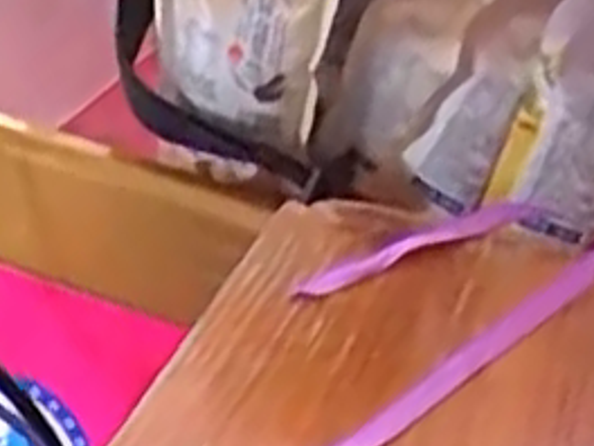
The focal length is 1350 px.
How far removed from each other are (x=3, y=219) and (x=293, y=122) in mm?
146

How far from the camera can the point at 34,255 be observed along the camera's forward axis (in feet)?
2.076

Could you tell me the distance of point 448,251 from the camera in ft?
1.707

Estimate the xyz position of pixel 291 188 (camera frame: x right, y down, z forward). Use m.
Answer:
(-0.003, -0.015, 0.595)

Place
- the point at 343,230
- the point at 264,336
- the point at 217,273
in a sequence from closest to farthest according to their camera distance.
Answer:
the point at 264,336 < the point at 343,230 < the point at 217,273

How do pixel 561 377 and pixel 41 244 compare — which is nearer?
pixel 561 377

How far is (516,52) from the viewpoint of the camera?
1.898ft

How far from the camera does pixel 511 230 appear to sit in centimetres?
54.7

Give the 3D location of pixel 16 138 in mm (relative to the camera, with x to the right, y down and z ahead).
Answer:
(-128, -39, 612)

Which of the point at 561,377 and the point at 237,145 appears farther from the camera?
the point at 237,145

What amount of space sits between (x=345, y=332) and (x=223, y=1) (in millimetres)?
204

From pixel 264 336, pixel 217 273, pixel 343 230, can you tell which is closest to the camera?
pixel 264 336

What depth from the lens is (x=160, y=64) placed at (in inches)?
24.65

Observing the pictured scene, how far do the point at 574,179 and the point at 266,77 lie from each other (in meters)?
0.140

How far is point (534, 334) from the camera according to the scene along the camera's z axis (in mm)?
477

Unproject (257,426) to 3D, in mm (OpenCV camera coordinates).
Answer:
(-12, 62, 411)

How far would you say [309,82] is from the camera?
605mm

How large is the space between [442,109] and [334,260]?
12.6 centimetres

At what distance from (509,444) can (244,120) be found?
0.793 ft

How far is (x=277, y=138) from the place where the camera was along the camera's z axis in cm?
61.8

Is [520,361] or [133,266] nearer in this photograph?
[520,361]

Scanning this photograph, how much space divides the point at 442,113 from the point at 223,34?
4.03 inches

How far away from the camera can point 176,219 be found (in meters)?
0.591
